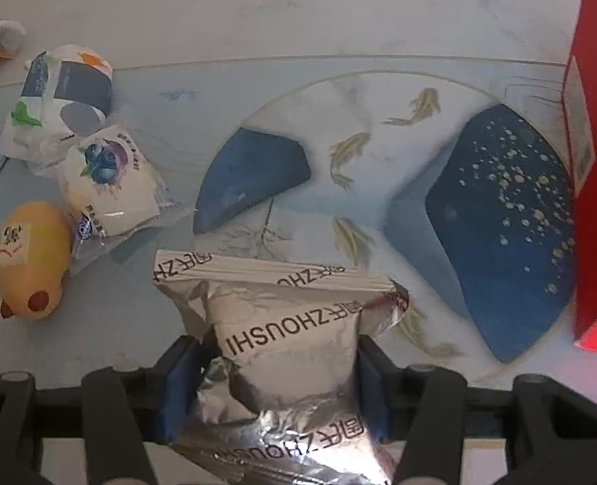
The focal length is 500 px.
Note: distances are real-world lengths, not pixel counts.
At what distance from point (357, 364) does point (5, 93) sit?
482mm

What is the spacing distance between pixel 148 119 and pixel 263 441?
0.318m

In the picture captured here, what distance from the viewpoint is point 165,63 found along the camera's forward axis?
421mm

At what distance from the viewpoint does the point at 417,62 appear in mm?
380

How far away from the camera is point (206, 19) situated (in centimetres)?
45.5

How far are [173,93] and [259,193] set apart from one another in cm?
13.9

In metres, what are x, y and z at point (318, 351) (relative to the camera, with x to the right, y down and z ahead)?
(0.005, 0.028, 0.130)

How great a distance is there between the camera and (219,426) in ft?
0.395

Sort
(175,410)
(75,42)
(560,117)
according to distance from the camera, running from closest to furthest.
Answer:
(175,410), (560,117), (75,42)

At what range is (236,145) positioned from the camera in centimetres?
35.1

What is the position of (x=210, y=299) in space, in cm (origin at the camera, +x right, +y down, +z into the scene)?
(-2.4, 1.6, 13.7)

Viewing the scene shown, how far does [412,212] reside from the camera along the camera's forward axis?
0.986ft

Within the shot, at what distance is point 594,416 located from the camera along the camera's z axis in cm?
7.1

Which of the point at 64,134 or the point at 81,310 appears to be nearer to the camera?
the point at 81,310

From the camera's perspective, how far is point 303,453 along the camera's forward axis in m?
0.122

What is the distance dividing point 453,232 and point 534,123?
11.8 cm

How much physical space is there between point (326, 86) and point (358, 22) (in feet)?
0.312

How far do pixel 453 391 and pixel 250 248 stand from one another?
0.222 metres

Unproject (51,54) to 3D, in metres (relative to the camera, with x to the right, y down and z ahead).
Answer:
(-0.202, -0.154, 0.361)

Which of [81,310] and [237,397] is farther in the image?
[81,310]

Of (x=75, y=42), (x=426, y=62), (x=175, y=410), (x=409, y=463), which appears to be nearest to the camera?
(x=409, y=463)

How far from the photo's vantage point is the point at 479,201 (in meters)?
0.300

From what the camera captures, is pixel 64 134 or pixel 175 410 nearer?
pixel 175 410
